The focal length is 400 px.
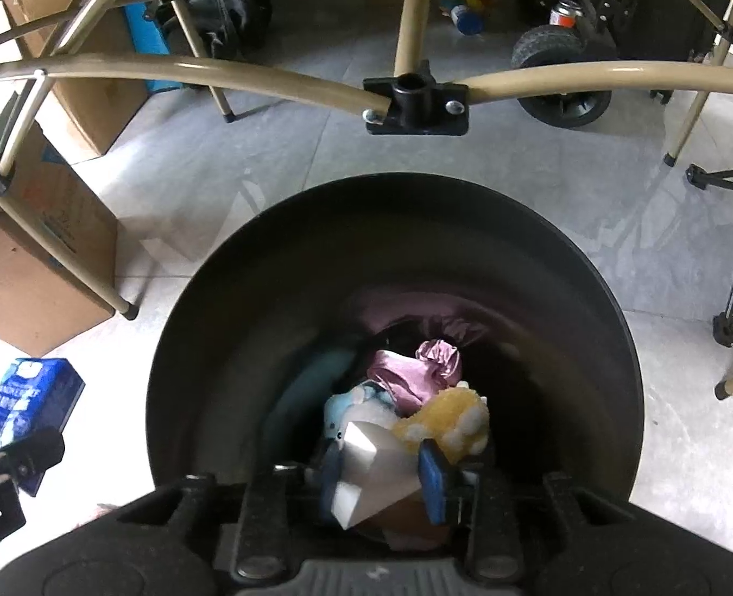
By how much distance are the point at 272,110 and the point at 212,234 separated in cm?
30.0

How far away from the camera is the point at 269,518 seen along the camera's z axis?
0.067 meters

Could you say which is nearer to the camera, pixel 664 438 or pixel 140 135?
pixel 664 438

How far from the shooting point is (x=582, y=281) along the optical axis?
0.169 meters

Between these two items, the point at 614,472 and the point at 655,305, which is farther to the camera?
the point at 655,305

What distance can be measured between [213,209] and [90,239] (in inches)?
8.08

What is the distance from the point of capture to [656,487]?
32.9cm

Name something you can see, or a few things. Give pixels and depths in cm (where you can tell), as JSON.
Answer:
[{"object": "white crumpled paper", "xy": [372, 466], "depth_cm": 12.9}, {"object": "mauve crumpled wrapper", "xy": [433, 363], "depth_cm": 34.6}, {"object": "black trash bin", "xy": [394, 287]}, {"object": "yellow plush scrap", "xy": [454, 412], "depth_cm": 29.1}, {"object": "wheeled cart", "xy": [563, 70], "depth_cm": 14.4}]

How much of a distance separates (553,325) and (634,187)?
496mm

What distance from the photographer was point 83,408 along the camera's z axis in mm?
465

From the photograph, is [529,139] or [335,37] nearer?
[529,139]

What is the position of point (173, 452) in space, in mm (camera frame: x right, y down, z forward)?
(-92, 70, 164)

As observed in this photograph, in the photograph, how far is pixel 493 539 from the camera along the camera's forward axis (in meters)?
0.058

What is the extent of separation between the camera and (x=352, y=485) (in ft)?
0.427

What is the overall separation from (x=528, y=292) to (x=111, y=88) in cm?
97.9

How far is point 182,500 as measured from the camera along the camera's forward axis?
72mm

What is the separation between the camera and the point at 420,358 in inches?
13.78

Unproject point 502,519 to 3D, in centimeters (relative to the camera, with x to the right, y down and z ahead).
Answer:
(2.6, 4.1, 6.5)
